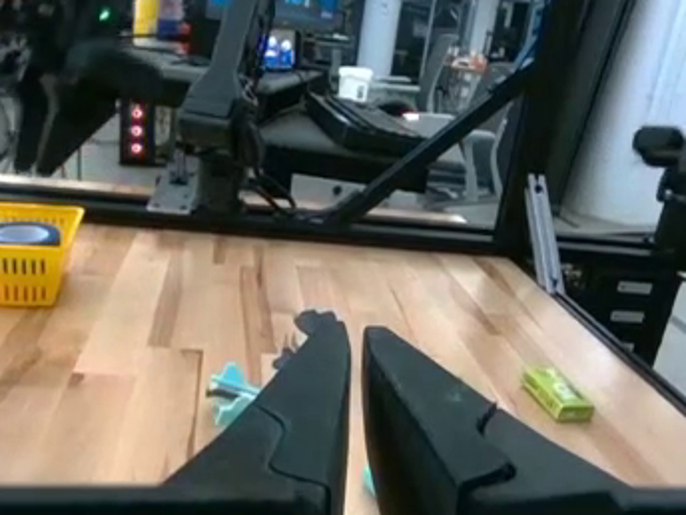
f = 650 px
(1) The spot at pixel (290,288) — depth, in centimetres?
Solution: approx. 73.8 cm
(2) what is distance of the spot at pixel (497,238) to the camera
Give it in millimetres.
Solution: approx. 919 mm
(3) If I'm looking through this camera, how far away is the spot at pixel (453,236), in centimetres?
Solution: approx. 93.8 cm
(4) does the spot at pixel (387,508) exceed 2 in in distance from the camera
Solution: yes
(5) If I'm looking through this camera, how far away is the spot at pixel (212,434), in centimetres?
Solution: approx. 44.7 cm
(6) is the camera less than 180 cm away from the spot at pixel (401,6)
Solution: no
